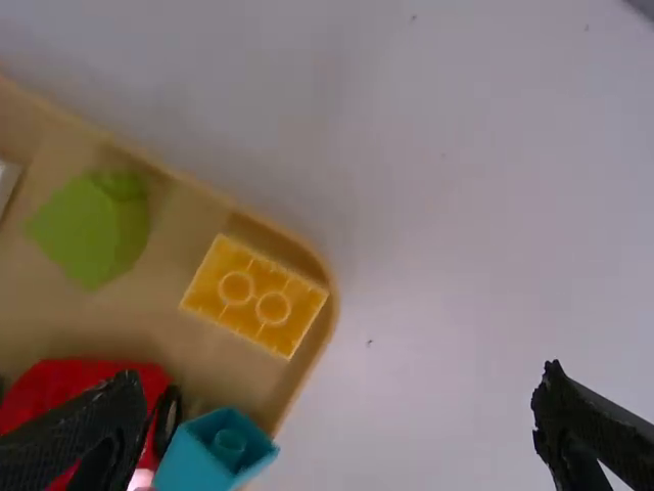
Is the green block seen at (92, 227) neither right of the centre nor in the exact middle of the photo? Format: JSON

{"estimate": "yes"}

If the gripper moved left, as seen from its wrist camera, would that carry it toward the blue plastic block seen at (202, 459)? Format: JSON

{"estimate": "yes"}

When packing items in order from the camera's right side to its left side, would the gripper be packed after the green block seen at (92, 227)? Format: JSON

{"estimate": "no"}

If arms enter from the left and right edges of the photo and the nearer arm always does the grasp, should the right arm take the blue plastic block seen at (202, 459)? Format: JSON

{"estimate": "no"}

